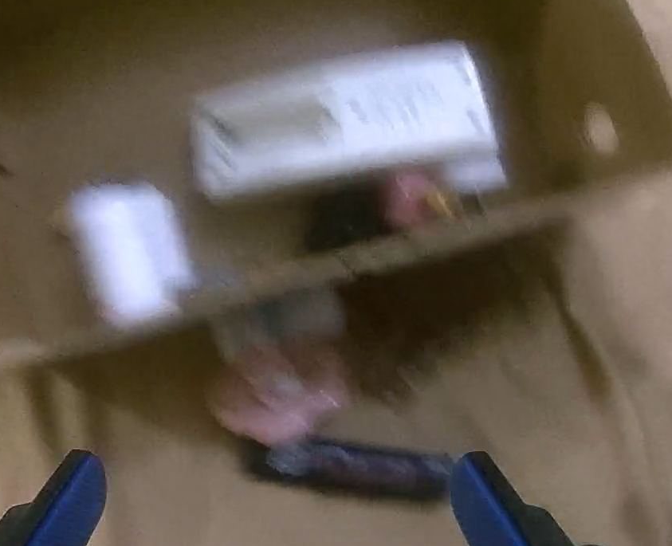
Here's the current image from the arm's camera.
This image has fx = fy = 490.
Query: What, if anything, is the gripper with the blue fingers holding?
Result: The gripper does not appear to be holding anything, as its fingers are spread apart.
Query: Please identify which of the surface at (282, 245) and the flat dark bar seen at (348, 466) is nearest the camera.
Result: The flat dark bar seen at (348, 466).
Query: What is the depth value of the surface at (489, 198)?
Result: Approximately 23.3 centimetres.
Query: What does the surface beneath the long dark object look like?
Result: Light brown or tan
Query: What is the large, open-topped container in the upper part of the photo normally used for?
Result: Storing or transporting items
